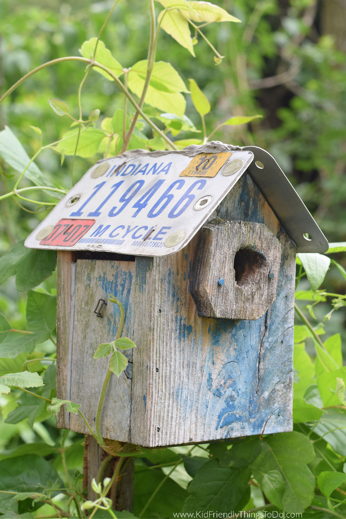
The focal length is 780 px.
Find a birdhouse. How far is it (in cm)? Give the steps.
Pixel: (181, 293)
Edge pixels: (173, 444), (187, 147)
Apparent size = √((187 − 173)² + (444 − 147)²) = 297 px
Physical size ≈ 23.0 cm
Depth = focal length × physical size / apparent size = 780 × 23.0 / 297 = 60.4 cm
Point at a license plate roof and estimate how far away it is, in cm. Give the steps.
Pixel: (140, 203)
Edge pixels: (26, 239), (249, 164)
Apparent size = √((249 − 26)² + (239 − 164)²) = 235 px
Physical size ≈ 18.2 cm
Depth = focal length × physical size / apparent size = 780 × 18.2 / 235 = 60.4 cm
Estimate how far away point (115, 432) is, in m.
0.59
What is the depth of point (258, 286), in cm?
60.4
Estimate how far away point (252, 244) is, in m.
0.60
